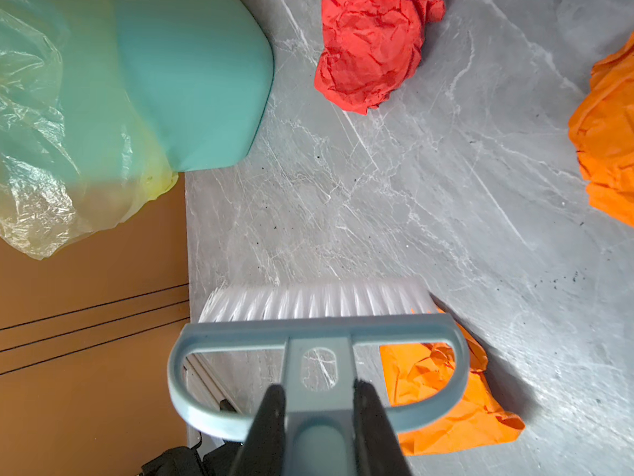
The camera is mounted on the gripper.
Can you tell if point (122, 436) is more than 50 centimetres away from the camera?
Yes.
